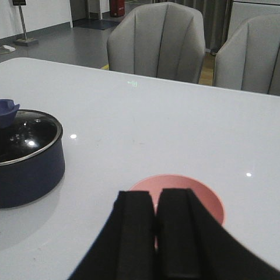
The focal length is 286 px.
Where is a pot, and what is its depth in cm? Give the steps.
Location: (17, 176)
Endpoints: (14, 120), (14, 206)
Size in the image = 206 - 120 = 86 px
Physical size ≈ 13.3 cm
Depth = focal length × physical size / size in the image = 286 × 13.3 / 86 = 44.2 cm
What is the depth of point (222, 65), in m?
1.170
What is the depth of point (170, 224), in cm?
8.7
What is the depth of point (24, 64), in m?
1.044
